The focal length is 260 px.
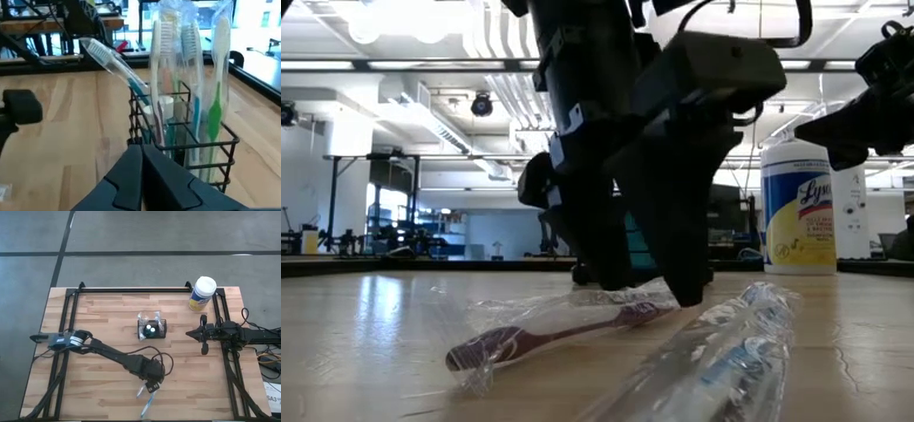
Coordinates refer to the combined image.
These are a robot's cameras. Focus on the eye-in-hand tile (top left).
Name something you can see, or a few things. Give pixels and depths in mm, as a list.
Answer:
- green handle [216,109]: 244 mm

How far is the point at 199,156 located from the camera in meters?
0.25

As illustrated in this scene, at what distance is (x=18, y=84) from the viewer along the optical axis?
0.62 meters

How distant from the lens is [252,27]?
184.80 inches

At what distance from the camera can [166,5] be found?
0.22m

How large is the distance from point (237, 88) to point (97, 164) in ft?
1.31

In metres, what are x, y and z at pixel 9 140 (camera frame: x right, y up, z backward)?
(-0.212, -0.057, -0.401)

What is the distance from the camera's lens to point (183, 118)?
255 mm

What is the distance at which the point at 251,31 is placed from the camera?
4.66 meters

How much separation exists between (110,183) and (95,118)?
16.20 inches

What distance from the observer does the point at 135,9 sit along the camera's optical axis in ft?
14.09

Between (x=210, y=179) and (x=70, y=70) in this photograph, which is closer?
(x=210, y=179)

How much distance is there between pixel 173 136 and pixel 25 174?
20.8 centimetres

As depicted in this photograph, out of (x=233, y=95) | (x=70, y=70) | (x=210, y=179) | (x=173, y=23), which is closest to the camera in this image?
(x=173, y=23)

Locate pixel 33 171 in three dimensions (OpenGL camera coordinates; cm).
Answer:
(-14.4, -8.9, -33.7)

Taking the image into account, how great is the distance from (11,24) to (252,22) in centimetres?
421.4

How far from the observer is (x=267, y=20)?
464.5 cm

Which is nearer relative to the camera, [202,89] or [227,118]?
[202,89]
